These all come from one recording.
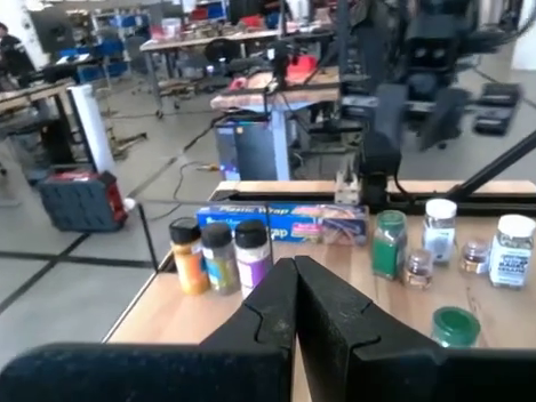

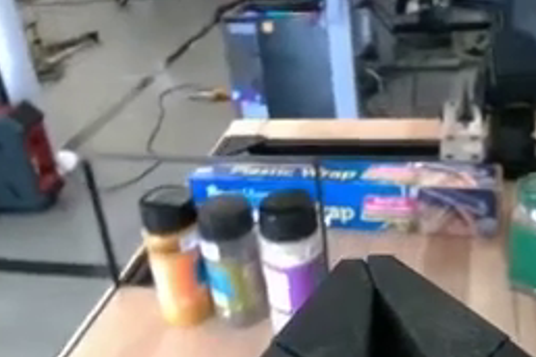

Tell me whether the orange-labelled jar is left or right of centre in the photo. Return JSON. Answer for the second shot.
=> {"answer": "left"}
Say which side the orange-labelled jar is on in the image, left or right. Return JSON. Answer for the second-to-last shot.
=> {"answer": "left"}
